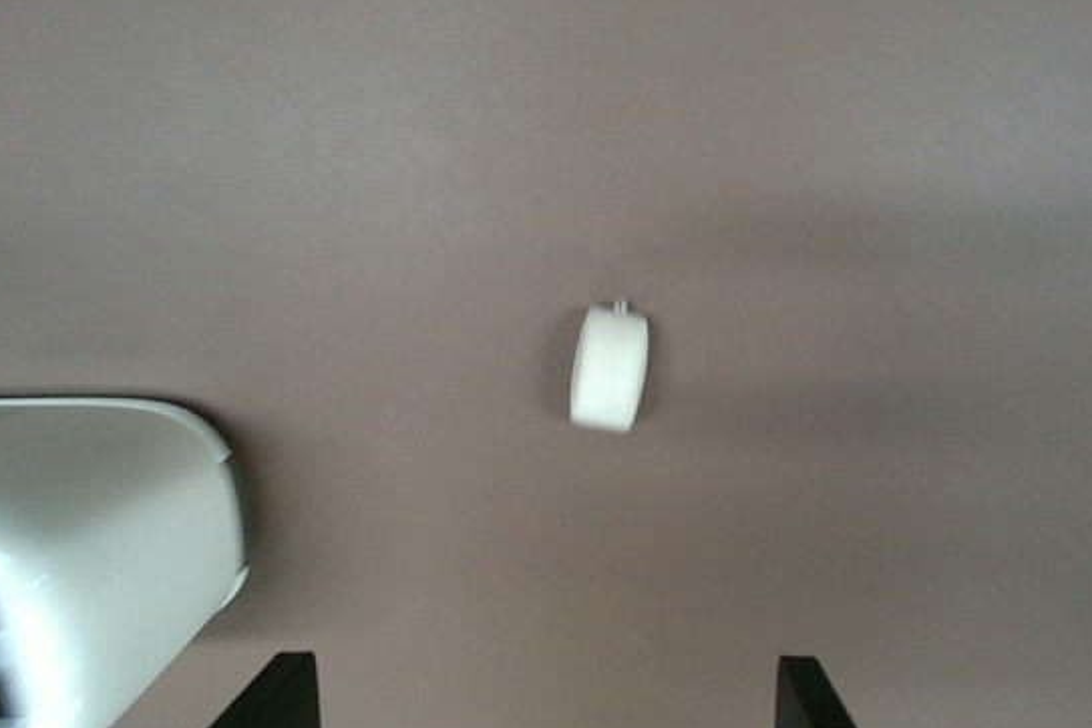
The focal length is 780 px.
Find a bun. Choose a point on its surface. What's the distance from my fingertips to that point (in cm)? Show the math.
Where the fingertips would meet: pixel (546, 701), depth ≈ 16.4 cm
Bun: pixel (610, 367), depth ≈ 40.8 cm
Ahead = object depth − fingertip depth = 40.8 − 16.4 = 24.4 cm
Right of the fingertips ≈ 1.8 cm
Down from the fingertips ≈ -8.3 cm
Distance = √(ahead² + right² + down²) = √(24.4² + 1.8² + (-8.3)²) = 25.8 cm
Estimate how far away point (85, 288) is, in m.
0.42
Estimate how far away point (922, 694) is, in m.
0.50
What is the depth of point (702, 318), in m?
0.43
